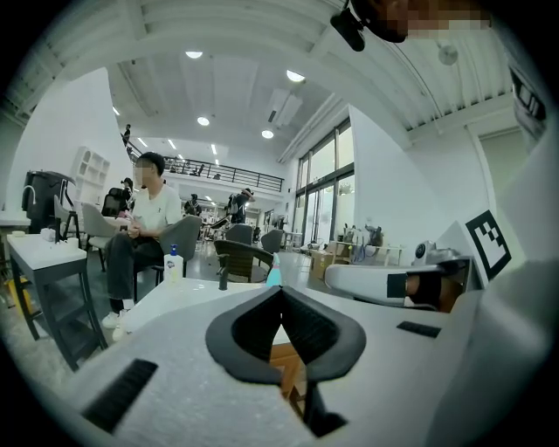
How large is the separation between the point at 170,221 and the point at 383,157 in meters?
3.249

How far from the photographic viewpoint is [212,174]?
5.483 meters

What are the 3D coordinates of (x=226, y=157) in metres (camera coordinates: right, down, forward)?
(-2.485, -2.992, 5.596)

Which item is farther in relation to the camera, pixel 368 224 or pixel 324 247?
pixel 324 247

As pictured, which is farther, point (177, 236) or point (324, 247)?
point (324, 247)

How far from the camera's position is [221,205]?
555.4cm

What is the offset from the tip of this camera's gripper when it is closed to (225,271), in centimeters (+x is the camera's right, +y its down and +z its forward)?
(-26.8, 19.5, 47.8)

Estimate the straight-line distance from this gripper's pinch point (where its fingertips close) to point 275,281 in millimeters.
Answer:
587

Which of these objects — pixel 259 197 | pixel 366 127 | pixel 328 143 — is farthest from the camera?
pixel 259 197

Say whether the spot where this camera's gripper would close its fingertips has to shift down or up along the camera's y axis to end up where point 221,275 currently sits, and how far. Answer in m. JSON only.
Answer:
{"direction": "down", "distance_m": 0.211}

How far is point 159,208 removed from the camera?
2.417ft

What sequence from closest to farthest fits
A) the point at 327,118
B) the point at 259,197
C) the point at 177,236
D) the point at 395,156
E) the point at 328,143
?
the point at 177,236 → the point at 395,156 → the point at 327,118 → the point at 328,143 → the point at 259,197

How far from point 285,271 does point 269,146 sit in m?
6.025

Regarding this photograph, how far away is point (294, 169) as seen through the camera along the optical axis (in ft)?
19.674

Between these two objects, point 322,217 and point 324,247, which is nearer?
point 324,247

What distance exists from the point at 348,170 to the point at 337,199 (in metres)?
0.858

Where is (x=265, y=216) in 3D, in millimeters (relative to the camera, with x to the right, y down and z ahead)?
(-670, -243, 6464)

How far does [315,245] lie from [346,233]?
0.911 meters

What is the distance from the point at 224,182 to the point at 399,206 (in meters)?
6.034

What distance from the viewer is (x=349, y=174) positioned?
318.1cm

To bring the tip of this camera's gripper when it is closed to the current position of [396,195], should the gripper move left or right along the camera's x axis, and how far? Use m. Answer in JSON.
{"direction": "right", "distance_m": 1.950}

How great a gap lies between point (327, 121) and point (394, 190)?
129.69 inches

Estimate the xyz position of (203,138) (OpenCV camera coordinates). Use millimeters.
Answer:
(-3416, -3706, 4825)

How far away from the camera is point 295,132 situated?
16.530 ft

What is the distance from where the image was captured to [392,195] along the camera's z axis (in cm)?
182.7

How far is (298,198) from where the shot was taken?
5.626 metres

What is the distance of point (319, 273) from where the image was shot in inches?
90.93
